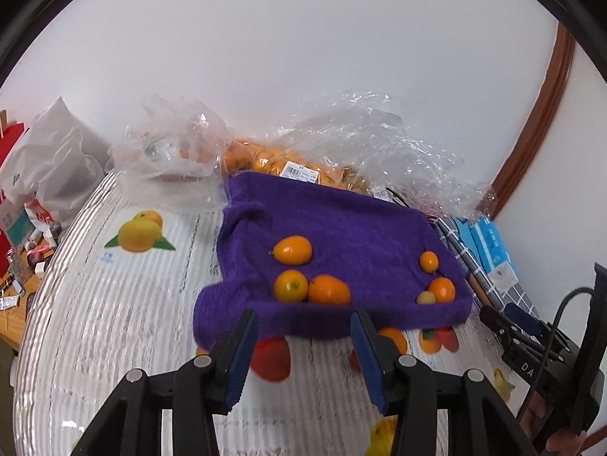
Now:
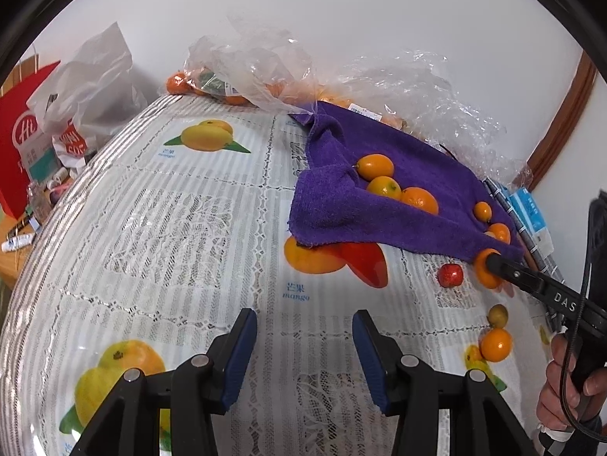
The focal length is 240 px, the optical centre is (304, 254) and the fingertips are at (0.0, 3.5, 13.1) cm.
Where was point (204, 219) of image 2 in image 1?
[136, 329]
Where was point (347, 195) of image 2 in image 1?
[237, 312]
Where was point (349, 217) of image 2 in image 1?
[244, 328]
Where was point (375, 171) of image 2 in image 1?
[290, 258]
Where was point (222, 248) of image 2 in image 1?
[149, 355]
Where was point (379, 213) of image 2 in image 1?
[274, 321]
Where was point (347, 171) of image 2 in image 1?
[243, 283]
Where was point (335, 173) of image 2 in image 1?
[228, 291]
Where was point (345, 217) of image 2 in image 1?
[240, 330]
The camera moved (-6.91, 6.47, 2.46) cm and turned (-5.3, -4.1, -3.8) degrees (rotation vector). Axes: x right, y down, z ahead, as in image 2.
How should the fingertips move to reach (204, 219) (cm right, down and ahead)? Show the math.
Same point in image 1: (136, 329)
Lens distortion: too large to triangulate
Depth ≈ 15.4 cm
Right of the camera ≈ -6.9 cm
Down from the camera ≈ -2.5 cm
Offset = (right, down, depth) − fingertips = (-6.9, -2.5, 15.4) − (0.0, 3.5, 13.1) = (-6.9, -6.0, 2.3) cm
Would the fingertips close on that exact spot? no
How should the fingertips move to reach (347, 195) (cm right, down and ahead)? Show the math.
Same point in image 1: (237, 312)
Lens distortion: small
Corrected for the turn = (237, 312) rotated by (5.3, 4.1, 3.8) degrees = (253, 284)
Disparity in x = 253 − 347 = -94 px
Pixels from centre = 253 − 304 = -51 px
Depth = (focal length × move right − pixels from centre × move ahead) / disparity = (240 × (-6.91) − (-51) × 2.46) / (-94) = (-1658.4 − (-125.46)) / (-94) = -1532.94 / (-94) = 16.3 cm
Right of the camera ≈ 3.0 cm
Down from the camera ≈ -4.2 cm
Offset = (right, down, depth) − fingertips = (3.0, -4.2, 16.3) − (0.0, 3.5, 13.1) = (3.0, -7.7, 3.2) cm
Would the fingertips close on that exact spot? no
